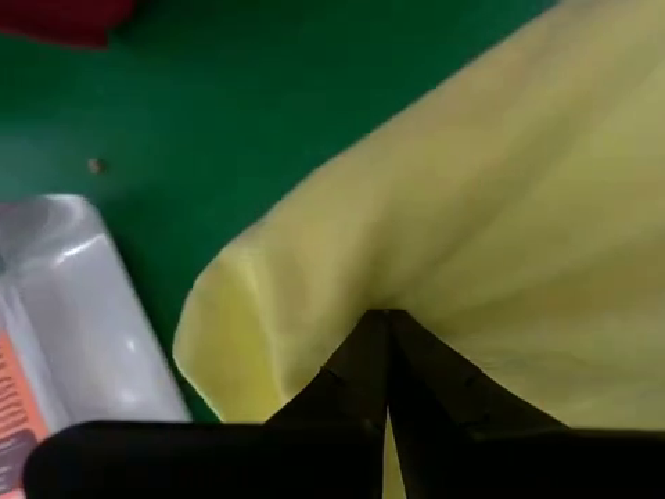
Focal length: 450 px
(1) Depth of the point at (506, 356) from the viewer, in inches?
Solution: 4.1 inches
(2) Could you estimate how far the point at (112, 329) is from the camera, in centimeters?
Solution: 13.2 centimeters
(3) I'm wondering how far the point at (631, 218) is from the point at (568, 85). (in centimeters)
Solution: 3.0 centimeters
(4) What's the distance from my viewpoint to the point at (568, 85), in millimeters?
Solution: 90 millimeters
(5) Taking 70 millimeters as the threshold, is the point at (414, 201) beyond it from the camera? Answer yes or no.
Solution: Yes
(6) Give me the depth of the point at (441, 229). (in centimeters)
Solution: 10.2 centimeters
